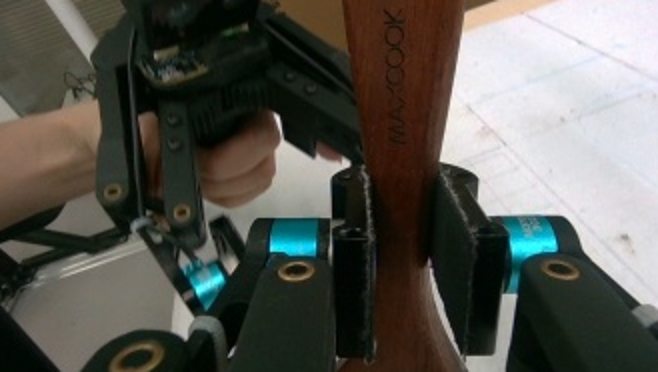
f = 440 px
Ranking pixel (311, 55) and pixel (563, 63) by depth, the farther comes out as pixel (563, 63).
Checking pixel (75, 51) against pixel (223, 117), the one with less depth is pixel (223, 117).
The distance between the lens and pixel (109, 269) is 54.7 inches.
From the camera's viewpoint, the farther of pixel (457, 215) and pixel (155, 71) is pixel (155, 71).
